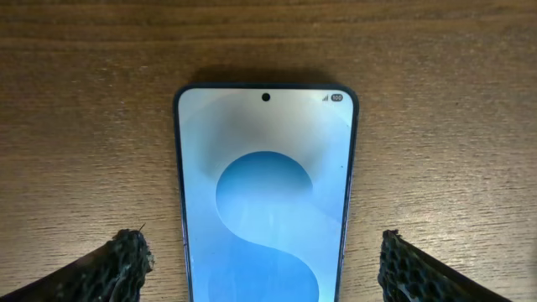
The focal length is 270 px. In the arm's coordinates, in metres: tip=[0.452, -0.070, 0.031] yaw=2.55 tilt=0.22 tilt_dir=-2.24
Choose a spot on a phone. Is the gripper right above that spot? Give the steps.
Phone: pixel (265, 134)
Going straight down, the gripper lands at: (266, 210)
Gap right in the picture: about 0.000 m
Gap up in the picture: about 0.035 m
Picture right, in the arm's axes = (cos(yaw), sin(yaw)) = (cos(2.55), sin(2.55)) = (-0.830, 0.558)
Picture up, in the arm's axes = (-sin(yaw), cos(yaw)) = (-0.558, -0.830)
Move = gap right * picture right + gap up * picture up = 0.000 * (-0.830, 0.558) + 0.035 * (-0.558, -0.830) = (-0.020, -0.029) m
Target = tip + move = (0.452, -0.070) + (-0.020, -0.029) = (0.432, -0.099) m
Length of the move = sqrt((-0.020)^2 + (-0.029)^2) = 0.035 m
Lined up (within 0.02 m)? 0.035 >= 0.02, so no
